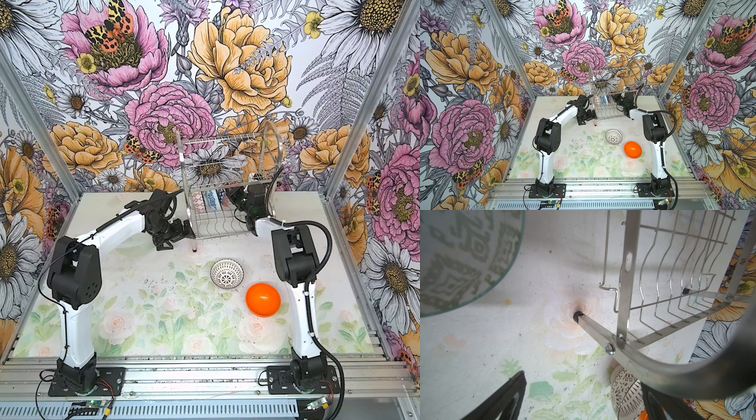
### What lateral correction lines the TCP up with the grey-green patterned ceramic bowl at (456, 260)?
left by 0.097 meters

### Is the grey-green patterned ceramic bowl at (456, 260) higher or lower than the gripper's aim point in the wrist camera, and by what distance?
up by 0.079 meters

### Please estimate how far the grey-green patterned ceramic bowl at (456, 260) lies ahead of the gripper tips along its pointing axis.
about 0.038 meters

